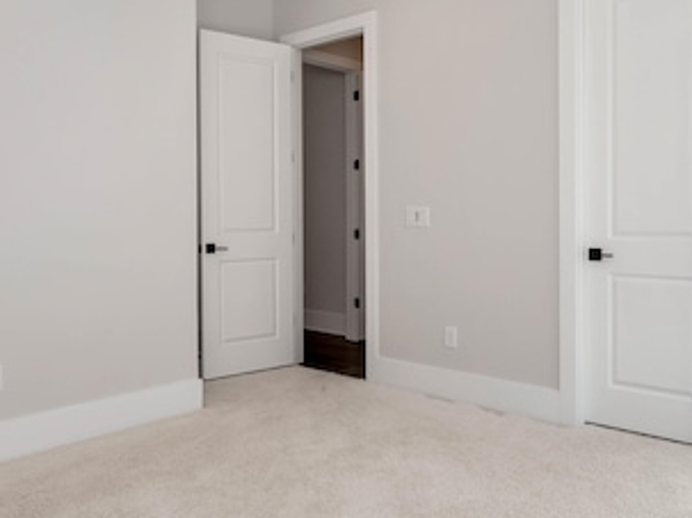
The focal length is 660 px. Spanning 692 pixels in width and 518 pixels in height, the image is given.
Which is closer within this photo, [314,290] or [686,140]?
[686,140]

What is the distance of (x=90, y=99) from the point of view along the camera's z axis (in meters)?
3.27

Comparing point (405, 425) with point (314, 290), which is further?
point (314, 290)

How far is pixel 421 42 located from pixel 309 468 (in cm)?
255

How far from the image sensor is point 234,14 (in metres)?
4.60

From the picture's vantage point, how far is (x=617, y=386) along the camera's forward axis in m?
3.40

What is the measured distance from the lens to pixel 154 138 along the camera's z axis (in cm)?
355

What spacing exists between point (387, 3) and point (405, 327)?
2068 millimetres

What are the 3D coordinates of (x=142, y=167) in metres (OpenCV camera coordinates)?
(-1.09, -0.50, 3.52)

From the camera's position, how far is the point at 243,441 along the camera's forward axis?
10.6 ft

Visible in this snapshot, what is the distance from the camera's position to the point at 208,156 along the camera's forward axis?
425 cm

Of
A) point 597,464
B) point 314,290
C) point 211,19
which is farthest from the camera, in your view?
point 314,290

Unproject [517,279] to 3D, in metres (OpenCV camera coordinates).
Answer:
(0.94, 0.10, 3.66)

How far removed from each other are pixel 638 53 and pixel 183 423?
2966 mm

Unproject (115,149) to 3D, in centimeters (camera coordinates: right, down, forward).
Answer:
(-120, -58, 340)

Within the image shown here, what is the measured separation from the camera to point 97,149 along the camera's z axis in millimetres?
3322

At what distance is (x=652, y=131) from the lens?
10.4 feet

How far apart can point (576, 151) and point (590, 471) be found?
153 cm

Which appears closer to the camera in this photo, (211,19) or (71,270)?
(71,270)

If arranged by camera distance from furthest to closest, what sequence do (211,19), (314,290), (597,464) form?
(314,290), (211,19), (597,464)

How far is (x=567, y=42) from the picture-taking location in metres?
3.34

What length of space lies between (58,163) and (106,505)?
1.60m

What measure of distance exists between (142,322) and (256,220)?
1.25 meters
